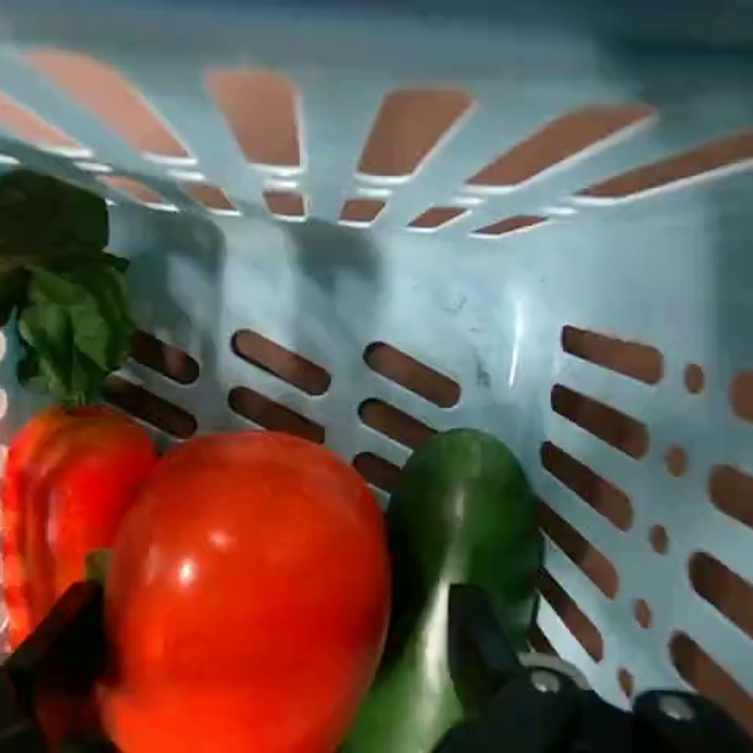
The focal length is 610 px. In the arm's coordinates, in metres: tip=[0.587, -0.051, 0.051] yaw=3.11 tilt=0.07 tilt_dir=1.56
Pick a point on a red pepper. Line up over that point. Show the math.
Red pepper: pixel (60, 485)
Going straight down, the gripper lands at: (280, 591)
Gap right in the picture ≈ -0.055 m
Gap up in the picture ≈ 0.028 m
Picture right, in the arm's axes = (cos(yaw), sin(yaw)) = (cos(3.11), sin(3.11)) = (-1.000, 0.032)
Picture up, in the arm's axes = (-sin(yaw), cos(yaw)) = (-0.032, -1.000)
Move = gap right × picture right + gap up × picture up = -0.055 × (-1.000, 0.032) + 0.028 × (-0.032, -1.000) = (0.054, -0.030) m
Target = tip + move = (0.587, -0.051) + (0.054, -0.030) = (0.641, -0.081) m
Length of the move = √(0.054² + (-0.030)²) = 0.062 m
Already lined up (within 0.02 m)? 0.062 ≥ 0.02, so no
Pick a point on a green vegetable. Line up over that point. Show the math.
Green vegetable: pixel (463, 532)
Going straight down, the gripper lands at: (280, 591)
Gap right in the picture ≈ 0.049 m
Gap up in the picture ≈ 0.012 m
Picture right, in the arm's axes = (cos(yaw), sin(yaw)) = (cos(3.11), sin(3.11)) = (-1.000, 0.032)
Picture up, in the arm's axes = (-sin(yaw), cos(yaw)) = (-0.032, -1.000)
Move = gap right × picture right + gap up × picture up = 0.049 × (-1.000, 0.032) + 0.012 × (-0.032, -1.000) = (-0.049, -0.010) m
Target = tip + move = (0.587, -0.051) + (-0.049, -0.010) = (0.538, -0.061) m
Length of the move = √((-0.049)² + (-0.010)²) = 0.050 m
Already lined up (within 0.02 m)? 0.050 ≥ 0.02, so no
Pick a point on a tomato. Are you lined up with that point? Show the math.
Tomato: pixel (242, 596)
Going straight down, the gripper lands at: (280, 591)
Gap right in the picture ≈ -0.006 m
Gap up in the picture ≈ 0.015 m
Picture right, in the arm's axes = (cos(yaw), sin(yaw)) = (cos(3.11), sin(3.11)) = (-1.000, 0.032)
Picture up, in the arm's axes = (-sin(yaw), cos(yaw)) = (-0.032, -1.000)
Move = gap right × picture right + gap up × picture up = -0.006 × (-1.000, 0.032) + 0.015 × (-0.032, -1.000) = (0.006, -0.015) m
Target = tip + move = (0.587, -0.051) + (0.006, -0.015) = (0.593, -0.066) m
Length of the move = √(0.006² + (-0.015)²) = 0.016 m
Lined up (within 0.02 m)? 0.016 < 0.02, so yes
